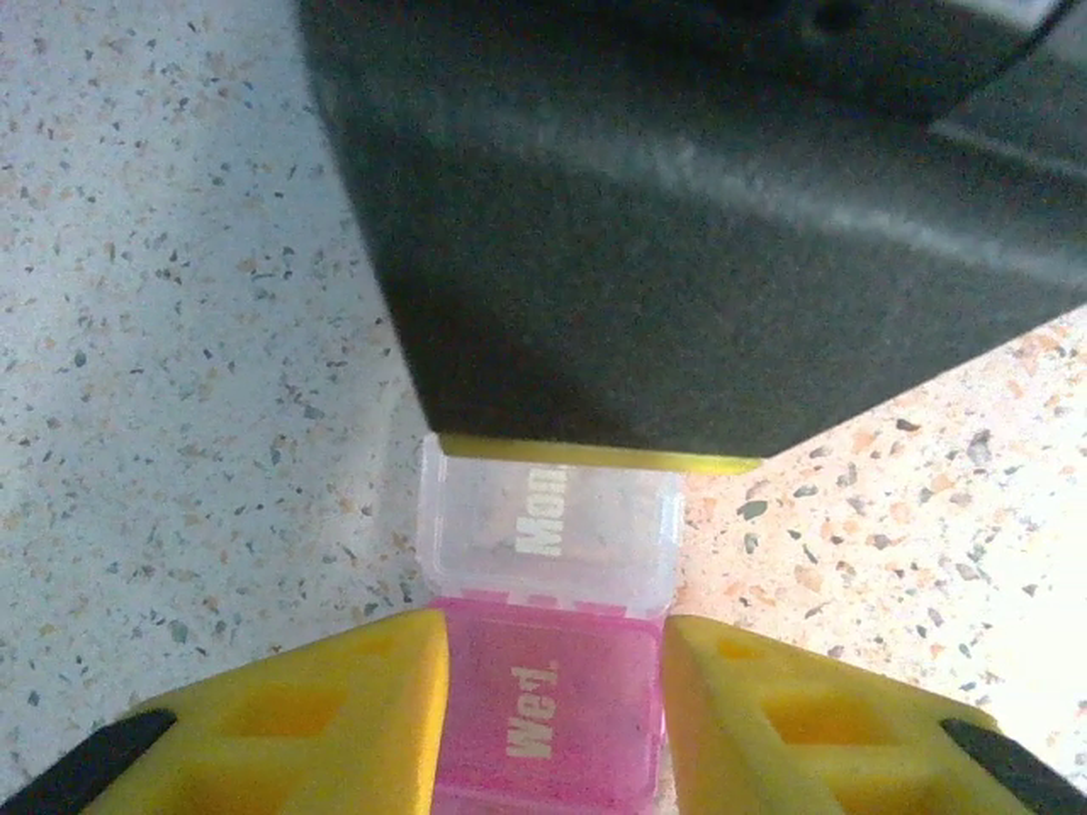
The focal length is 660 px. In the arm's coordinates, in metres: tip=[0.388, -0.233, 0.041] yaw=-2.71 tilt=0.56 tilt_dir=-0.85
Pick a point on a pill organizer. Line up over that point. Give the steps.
Pill organizer: at (546, 559)
Going straight down, the gripper lands at: (559, 638)
Offset right in the picture ≈ -0.003 m
Offset up in the picture ≈ 0.011 m
Picture right, in the arm's axes = (cos(yaw), sin(yaw)) = (cos(-2.71), sin(-2.71)) = (-0.908, -0.418)
Picture up, in the arm's axes = (-sin(yaw), cos(yaw)) = (0.418, -0.908)
Move = offset right × picture right + offset up × picture up = -0.003 × (-0.908, -0.418) + 0.011 × (0.418, -0.908) = (0.007, -0.009) m
New position = tip + move = (0.388, -0.233) + (0.007, -0.009) = (0.395, -0.242) m
Distance to move = √(0.007² + (-0.009)²) = 0.011 m
Lined up to begin with (within 0.02 m)? 0.011 < 0.02, so yes
